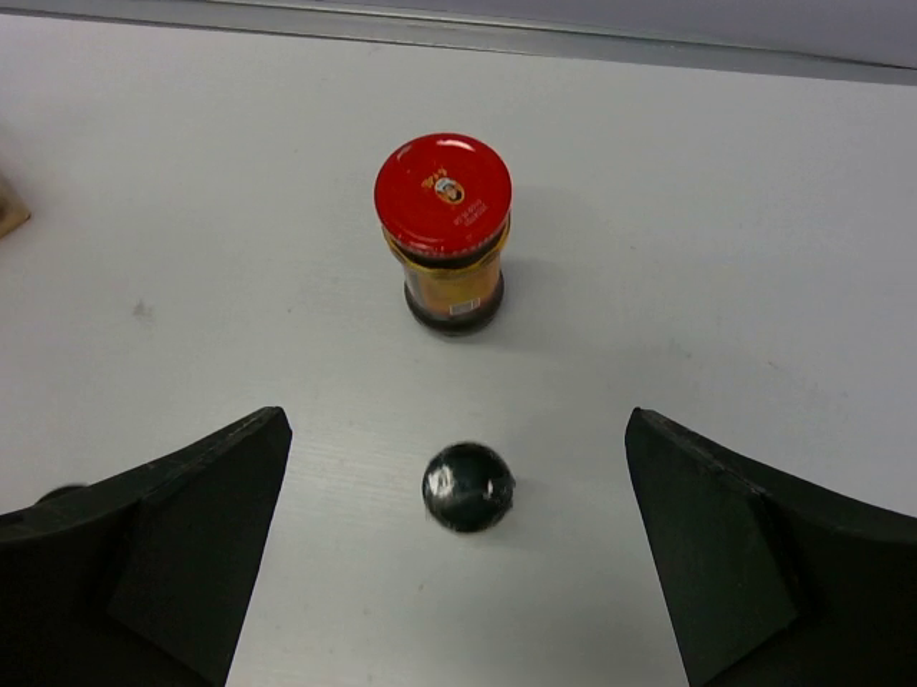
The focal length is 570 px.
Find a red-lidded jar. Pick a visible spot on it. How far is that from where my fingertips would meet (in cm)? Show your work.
Where the fingertips would meet: pixel (453, 420), depth: about 14.9 cm
Red-lidded jar: pixel (444, 236), depth: about 25.8 cm
Forward = object depth - fingertip depth = 25.8 - 14.9 = 10.9 cm
Right of the fingertips: about -0.4 cm
Down from the fingertips: about -6.9 cm
Distance = sqrt(forward^2 + right^2 + down^2) = sqrt(10.9^2 + (-0.4)^2 + (-6.9)^2) = 12.9 cm
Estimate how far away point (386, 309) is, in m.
0.392
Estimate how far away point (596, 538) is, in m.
0.339
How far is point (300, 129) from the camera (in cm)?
44.4
